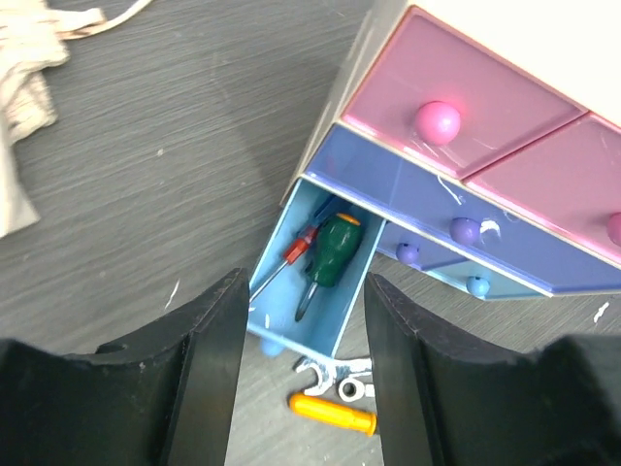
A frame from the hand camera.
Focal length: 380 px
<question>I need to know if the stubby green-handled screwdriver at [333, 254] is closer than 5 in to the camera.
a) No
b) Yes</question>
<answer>a</answer>
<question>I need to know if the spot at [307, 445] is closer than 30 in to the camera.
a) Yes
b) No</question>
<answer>a</answer>
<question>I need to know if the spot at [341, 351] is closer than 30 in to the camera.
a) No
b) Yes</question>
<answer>b</answer>
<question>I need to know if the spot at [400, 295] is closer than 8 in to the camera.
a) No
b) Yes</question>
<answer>b</answer>
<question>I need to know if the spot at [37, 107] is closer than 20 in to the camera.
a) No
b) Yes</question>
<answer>b</answer>
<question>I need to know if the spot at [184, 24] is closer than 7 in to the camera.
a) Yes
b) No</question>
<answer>b</answer>
